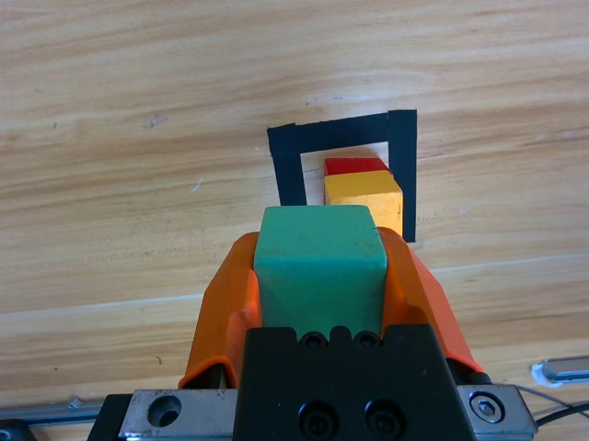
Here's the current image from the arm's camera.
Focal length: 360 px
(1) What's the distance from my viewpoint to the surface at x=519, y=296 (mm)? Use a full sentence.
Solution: The distance from the camera to the surface at x=519, y=296 is 307 millimetres.
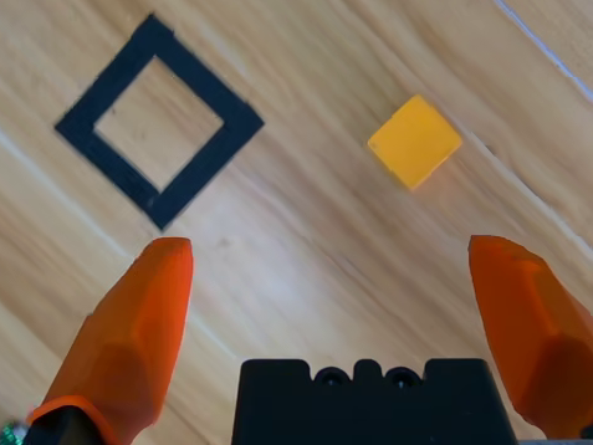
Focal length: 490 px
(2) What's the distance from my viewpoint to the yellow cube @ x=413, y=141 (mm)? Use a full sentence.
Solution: The distance from the camera to the yellow cube @ x=413, y=141 is 273 millimetres.
